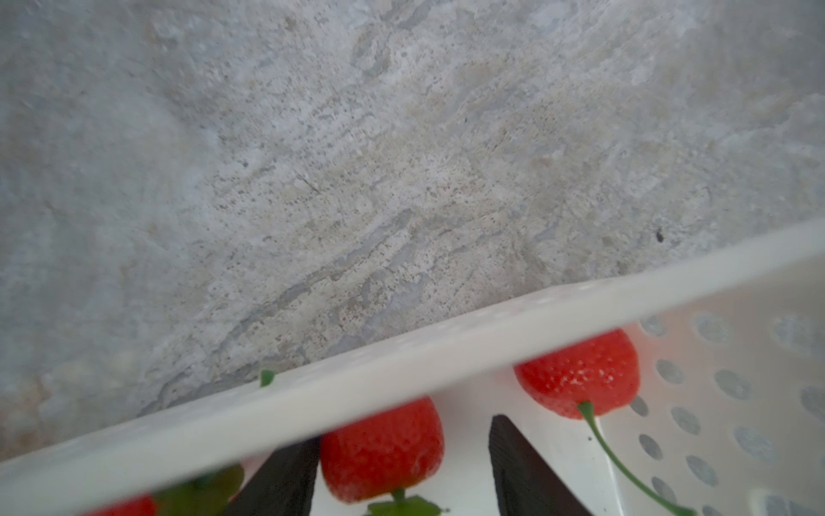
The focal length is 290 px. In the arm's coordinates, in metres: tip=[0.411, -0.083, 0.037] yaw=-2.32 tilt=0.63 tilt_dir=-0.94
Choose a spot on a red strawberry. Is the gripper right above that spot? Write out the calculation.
Red strawberry: at (591, 371)
Going straight down, the gripper lands at: (405, 426)
Gap right in the image ≈ 0.058 m
Gap up in the image ≈ 0.017 m
Image right, in the arm's axes = (cos(yaw), sin(yaw)) = (cos(-2.32), sin(-2.32)) = (-0.681, -0.732)
Image up, in the arm's axes = (-sin(yaw), cos(yaw)) = (0.732, -0.681)
Move = gap right × image right + gap up × image up = 0.058 × (-0.681, -0.732) + 0.017 × (0.732, -0.681) = (-0.027, -0.054) m
Target = tip + move = (0.411, -0.083) + (-0.027, -0.054) = (0.384, -0.137) m
Length of the move = √((-0.027)² + (-0.054)²) = 0.060 m
Lined up (within 0.02 m)? 0.060 ≥ 0.02, so no
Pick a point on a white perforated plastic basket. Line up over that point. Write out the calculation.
White perforated plastic basket: at (717, 434)
Going straight down, the gripper lands at: (405, 426)
Gap right in the image ≈ 0.086 m
Gap up in the image ≈ 0.003 m
Image right, in the arm's axes = (cos(yaw), sin(yaw)) = (cos(-2.32), sin(-2.32)) = (-0.681, -0.732)
Image up, in the arm's axes = (-sin(yaw), cos(yaw)) = (0.732, -0.681)
Move = gap right × image right + gap up × image up = 0.086 × (-0.681, -0.732) + 0.003 × (0.732, -0.681) = (-0.056, -0.065) m
Target = tip + move = (0.411, -0.083) + (-0.056, -0.065) = (0.355, -0.148) m
Length of the move = √((-0.056)² + (-0.065)²) = 0.086 m
Lined up already (within 0.02 m)? 0.086 ≥ 0.02, so no
